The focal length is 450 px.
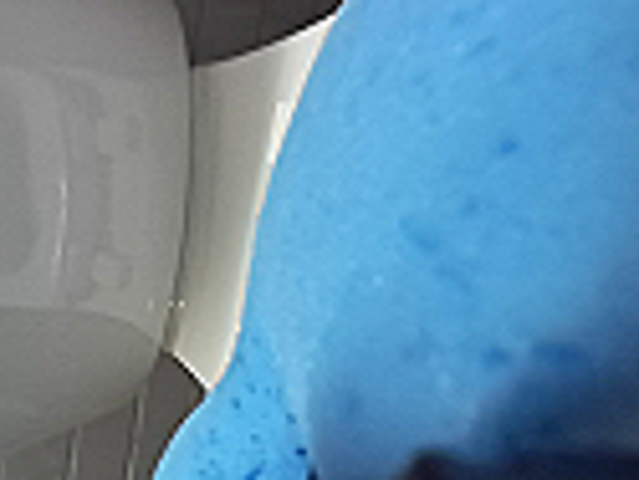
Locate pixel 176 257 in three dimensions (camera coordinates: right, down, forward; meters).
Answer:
(-0.103, 0.013, 0.316)

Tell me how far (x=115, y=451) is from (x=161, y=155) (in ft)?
1.578

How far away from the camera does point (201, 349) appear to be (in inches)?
12.68

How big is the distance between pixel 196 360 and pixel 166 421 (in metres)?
0.368

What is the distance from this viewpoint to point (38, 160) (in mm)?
238

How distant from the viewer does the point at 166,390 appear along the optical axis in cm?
60.9

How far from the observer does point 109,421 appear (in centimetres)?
56.5

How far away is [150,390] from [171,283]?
347 millimetres

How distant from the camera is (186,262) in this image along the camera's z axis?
328 mm

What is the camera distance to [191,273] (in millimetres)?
325

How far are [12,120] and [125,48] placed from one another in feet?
0.267

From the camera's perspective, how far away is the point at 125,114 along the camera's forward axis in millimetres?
271

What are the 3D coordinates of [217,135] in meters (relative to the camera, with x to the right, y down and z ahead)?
(-0.069, -0.071, 0.299)

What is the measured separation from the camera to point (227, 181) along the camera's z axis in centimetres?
29.5

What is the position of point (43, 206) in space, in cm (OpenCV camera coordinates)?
(-15.8, -1.9, 24.5)

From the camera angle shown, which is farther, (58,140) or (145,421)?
(145,421)

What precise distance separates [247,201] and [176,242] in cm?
6.8

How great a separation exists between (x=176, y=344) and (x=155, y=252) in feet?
0.271

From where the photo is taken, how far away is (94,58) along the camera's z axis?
0.253 m

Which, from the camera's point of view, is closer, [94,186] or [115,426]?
[94,186]
